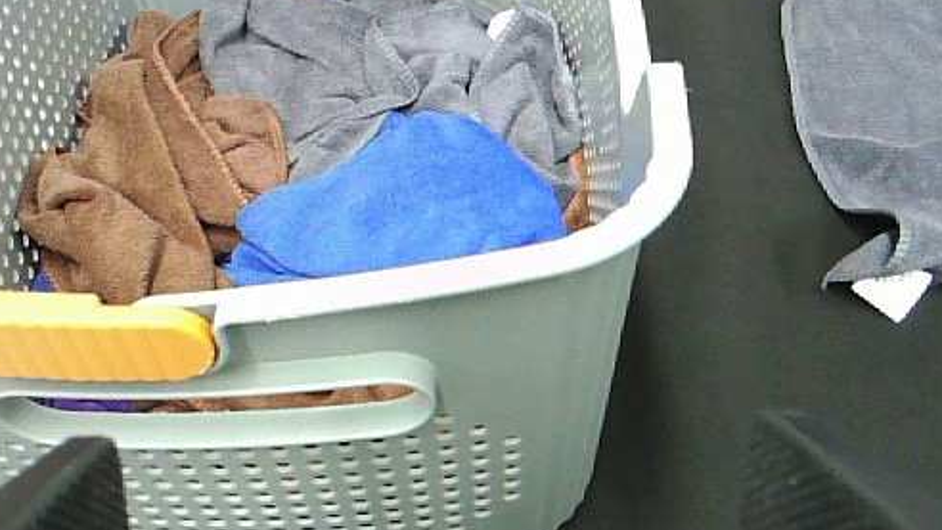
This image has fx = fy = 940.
How far left or right should I steer the arm to line up with the brown cloth near (144,178)?
a) right 12.1 centimeters
b) left 12.1 centimeters
Answer: b
Tool tip moves 16 centimeters along its heading. Still short of the grey cloth near (374,56) afterwards?
a) Yes
b) No
Answer: a
To get my fingers lined up with the grey cloth near (374,56), which way and how far do I move sideways?
a) left 2.1 centimeters
b) right 2.1 centimeters
Answer: a
Is the gripper pointing at the blue cloth near (401,192) tightly enough, meaning within 2 centimeters?
a) No
b) Yes
Answer: a
How far should the end effector advance along its axis to be level with the blue cloth near (401,192)?
a) 57.2 centimeters
b) 15.0 centimeters
c) 111.8 centimeters
d) 29.3 centimeters
Answer: d
